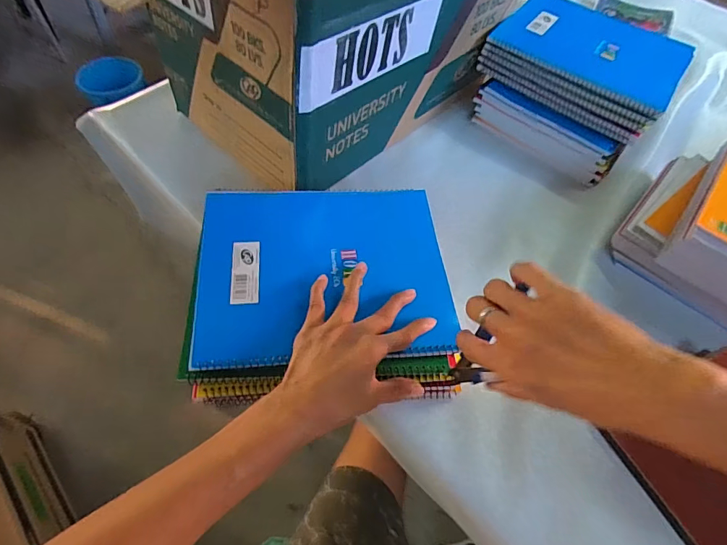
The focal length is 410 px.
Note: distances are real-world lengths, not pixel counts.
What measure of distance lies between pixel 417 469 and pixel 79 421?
4.157 ft

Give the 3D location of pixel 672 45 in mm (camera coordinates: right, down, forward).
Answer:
(463, -341, 634)

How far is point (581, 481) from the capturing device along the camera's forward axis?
1.287 ft

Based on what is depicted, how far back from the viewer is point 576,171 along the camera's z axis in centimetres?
61.9

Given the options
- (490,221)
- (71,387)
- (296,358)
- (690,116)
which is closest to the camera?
(296,358)

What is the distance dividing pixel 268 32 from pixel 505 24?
0.428 m

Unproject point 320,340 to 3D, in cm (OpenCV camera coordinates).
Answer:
(-3.6, 5.7, 33.9)

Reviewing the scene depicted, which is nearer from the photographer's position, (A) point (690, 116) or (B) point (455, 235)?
(B) point (455, 235)

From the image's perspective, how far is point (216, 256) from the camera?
41.2cm

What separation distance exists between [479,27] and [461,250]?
325mm

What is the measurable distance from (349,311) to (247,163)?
0.293 metres

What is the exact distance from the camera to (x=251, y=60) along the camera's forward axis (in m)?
0.409

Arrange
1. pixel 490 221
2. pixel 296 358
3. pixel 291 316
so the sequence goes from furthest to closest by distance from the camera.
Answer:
1. pixel 490 221
2. pixel 291 316
3. pixel 296 358

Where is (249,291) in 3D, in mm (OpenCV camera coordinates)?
(-114, 19, 399)

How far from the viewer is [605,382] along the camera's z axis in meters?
0.245

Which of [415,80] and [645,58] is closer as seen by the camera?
[415,80]

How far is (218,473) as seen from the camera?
0.260 meters

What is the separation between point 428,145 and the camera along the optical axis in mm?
639

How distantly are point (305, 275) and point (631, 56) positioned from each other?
1.899 ft

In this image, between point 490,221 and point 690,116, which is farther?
point 690,116

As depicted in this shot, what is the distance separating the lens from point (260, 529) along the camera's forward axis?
1140 millimetres

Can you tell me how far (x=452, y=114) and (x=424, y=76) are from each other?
0.133 meters

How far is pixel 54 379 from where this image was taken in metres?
1.202
